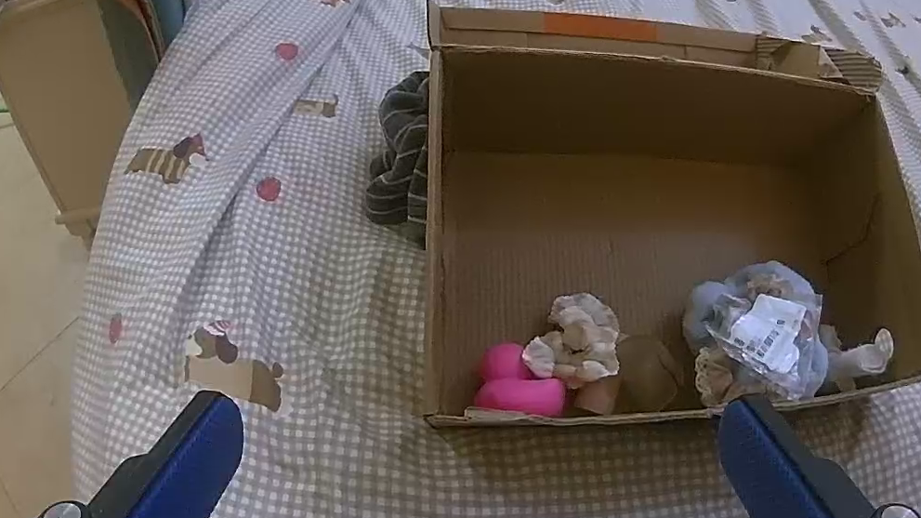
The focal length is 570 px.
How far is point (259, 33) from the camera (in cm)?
52.1
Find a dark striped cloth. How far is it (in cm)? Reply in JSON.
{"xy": [396, 192], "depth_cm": 39.5}
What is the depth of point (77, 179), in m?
0.820
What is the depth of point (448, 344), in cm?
32.5
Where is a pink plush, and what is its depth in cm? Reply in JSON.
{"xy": [541, 398], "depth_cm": 28.1}
